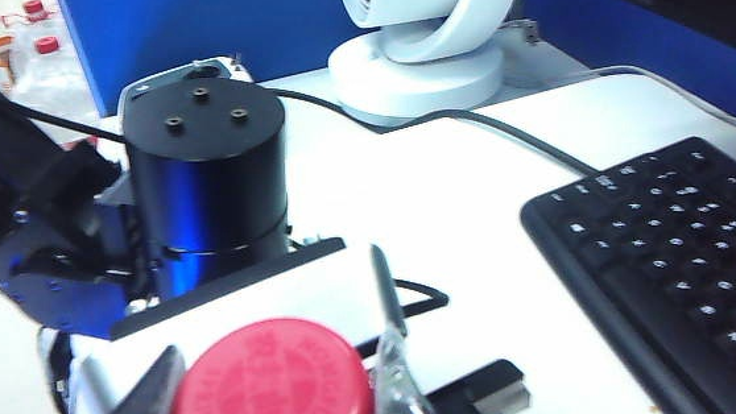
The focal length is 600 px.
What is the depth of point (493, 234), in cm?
43.7
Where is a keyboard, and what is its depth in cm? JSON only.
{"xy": [644, 239], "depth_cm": 38.4}
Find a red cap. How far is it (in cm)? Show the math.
Position in the image: (282, 377)
Edge pixels: (185, 378), (367, 378)
Apparent size = 367 - 185 = 182 px
Real size ≈ 2.6 cm
Distance = focal length × real size / apparent size = 600 × 2.6 / 182 = 8.6 cm
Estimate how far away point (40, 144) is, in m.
0.290
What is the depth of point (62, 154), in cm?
29.3
